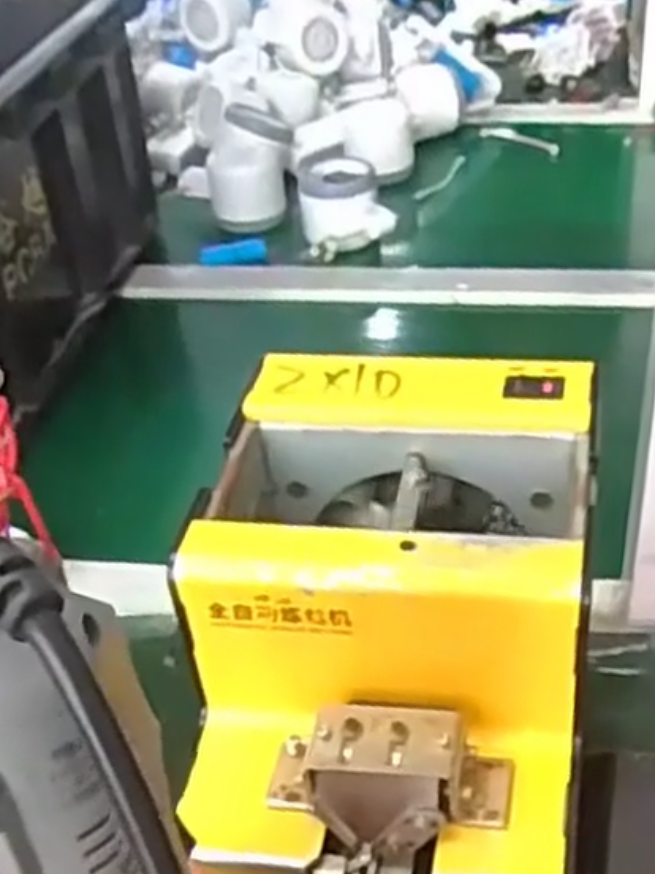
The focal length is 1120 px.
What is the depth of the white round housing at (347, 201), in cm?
85.6
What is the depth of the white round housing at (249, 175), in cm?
92.1
